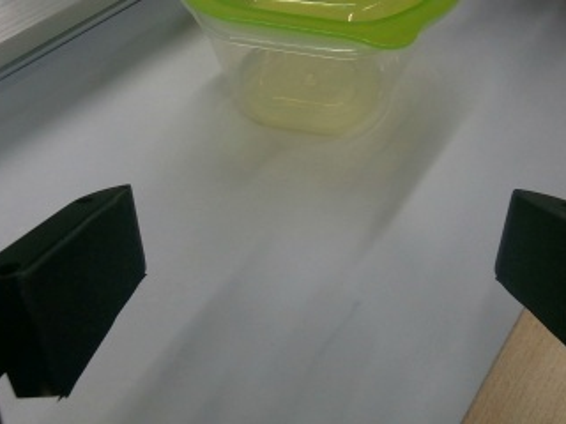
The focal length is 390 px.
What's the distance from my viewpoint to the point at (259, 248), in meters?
0.142 m

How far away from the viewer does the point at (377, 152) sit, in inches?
6.5 in

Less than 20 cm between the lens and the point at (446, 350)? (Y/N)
Y

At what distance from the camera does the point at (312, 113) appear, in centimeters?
17.6 cm

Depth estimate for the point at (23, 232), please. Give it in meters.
0.146 m

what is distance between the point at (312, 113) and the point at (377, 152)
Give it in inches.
1.4 in

